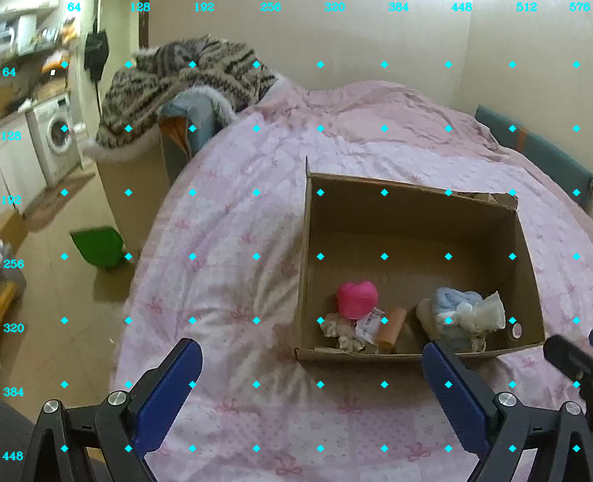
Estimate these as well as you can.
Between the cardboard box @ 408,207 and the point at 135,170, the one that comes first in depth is the cardboard box @ 408,207.
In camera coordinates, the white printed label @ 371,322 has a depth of 0.298 m.
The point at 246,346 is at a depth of 0.283 m.
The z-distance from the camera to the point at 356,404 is 0.238 m.
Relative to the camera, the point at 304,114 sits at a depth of 1.057 m.
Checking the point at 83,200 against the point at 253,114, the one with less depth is the point at 253,114.
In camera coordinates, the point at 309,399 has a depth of 0.242 m.
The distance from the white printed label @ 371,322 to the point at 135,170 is 0.767 m.
